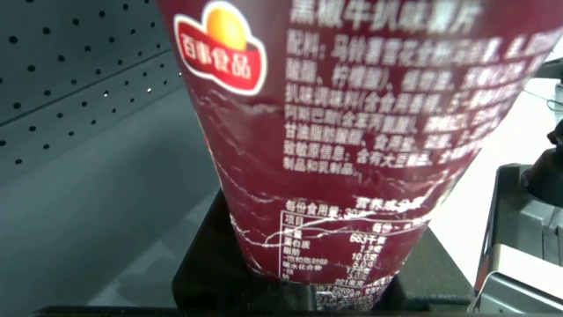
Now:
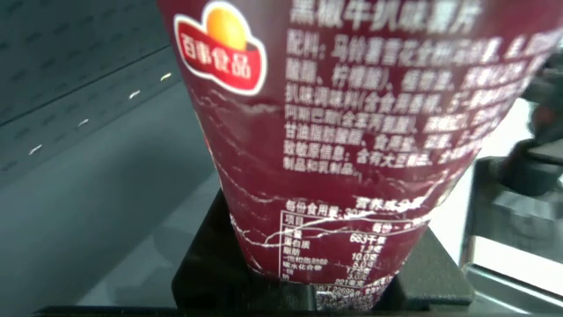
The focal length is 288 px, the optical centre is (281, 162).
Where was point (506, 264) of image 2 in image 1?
[534, 277]
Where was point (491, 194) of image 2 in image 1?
[518, 203]
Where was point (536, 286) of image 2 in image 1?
out of view
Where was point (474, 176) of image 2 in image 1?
[497, 184]
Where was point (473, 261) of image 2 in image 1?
[498, 270]
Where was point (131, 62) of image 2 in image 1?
[147, 58]
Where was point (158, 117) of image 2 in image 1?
[173, 115]
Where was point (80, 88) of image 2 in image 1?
[95, 84]
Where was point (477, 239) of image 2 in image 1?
[501, 247]
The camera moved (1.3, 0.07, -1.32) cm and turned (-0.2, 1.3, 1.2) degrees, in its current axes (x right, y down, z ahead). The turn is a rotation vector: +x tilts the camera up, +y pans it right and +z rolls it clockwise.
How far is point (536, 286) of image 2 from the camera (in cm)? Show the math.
Match in image 1: out of view, so can't triangulate
Depth by eye ≈ 36.4 cm
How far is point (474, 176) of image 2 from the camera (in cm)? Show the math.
Match in image 1: (497, 184)
Lens distortion: small
Without the rotation = (497, 184) rotated by (0.2, -1.3, -1.2) degrees = (487, 178)
Shift in x = 487 − 474 = 13 px
Pixels from centre = 487 − 281 = 206 px
Depth = (focal length × move right − pixels from centre × move ahead) ÷ shift = (288 × 1.3 − 206 × (-1.32)) ÷ 13 = (374.4 − (-271.92)) ÷ 13 = 646.32 ÷ 13 = 49.7 cm
